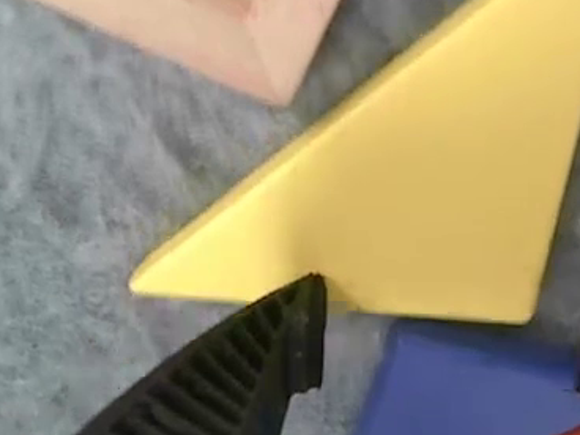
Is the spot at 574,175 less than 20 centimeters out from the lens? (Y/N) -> Y
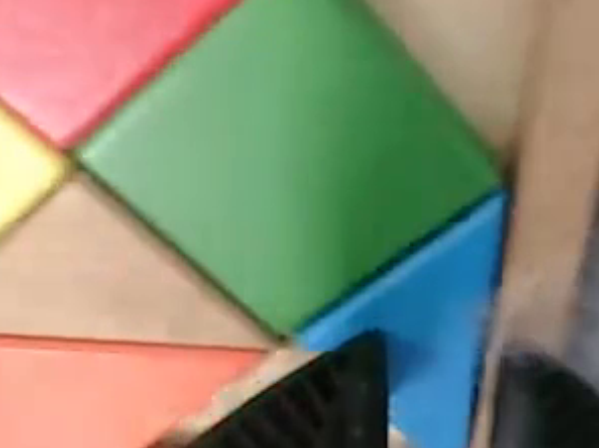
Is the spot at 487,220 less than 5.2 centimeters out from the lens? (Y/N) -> N
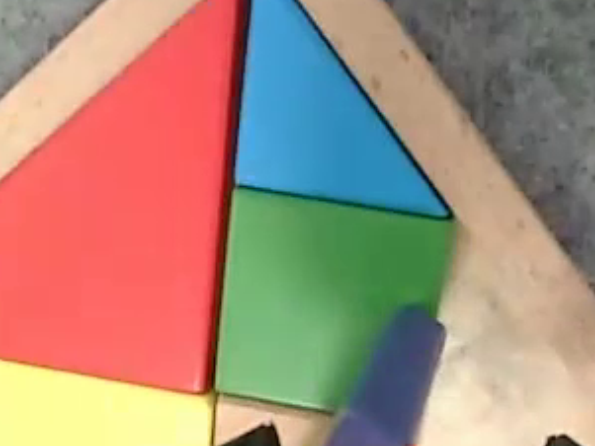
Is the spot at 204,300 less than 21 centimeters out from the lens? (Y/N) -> Y
